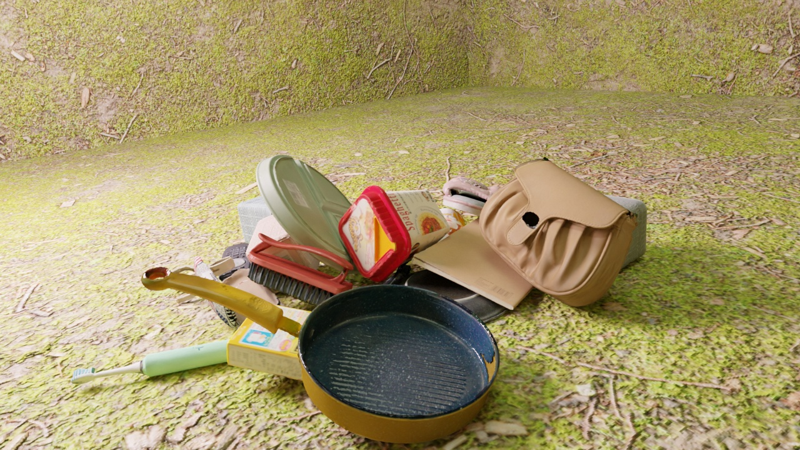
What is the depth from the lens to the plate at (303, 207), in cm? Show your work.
Edge pixels: (260, 161), (350, 259)
Real size parallel to the image plane ~ 20.5 cm
Apparent size = sqrt((350 - 260)**2 + (259 - 161)**2) = 133 px
Focal length ~ 570 px
Depth = focal length * real size / apparent size = 570 * 20.5 / 133 = 87.9 cm
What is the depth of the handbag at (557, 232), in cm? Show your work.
Edge pixels: (493, 194), (619, 272)
Real size parallel to the image plane ~ 19.3 cm
Apparent size = sqrt((619 - 493)**2 + (272 - 194)**2) = 148 px
Depth = focal length * real size / apparent size = 570 * 19.3 / 148 = 74.3 cm
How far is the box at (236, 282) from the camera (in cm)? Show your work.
Edge pixels: (198, 256), (237, 326)
Real size parallel to the image plane ~ 10.8 cm
Apparent size = sqrt((237 - 198)**2 + (326 - 256)**2) = 80 px
Depth = focal length * real size / apparent size = 570 * 10.8 / 80 = 77.0 cm
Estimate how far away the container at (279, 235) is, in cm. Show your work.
Edge pixels: (246, 250), (320, 263)
Real size parallel to the image plane ~ 11.3 cm
Apparent size = sqrt((320 - 246)**2 + (263 - 250)**2) = 75 px
Depth = focal length * real size / apparent size = 570 * 11.3 / 75 = 85.9 cm
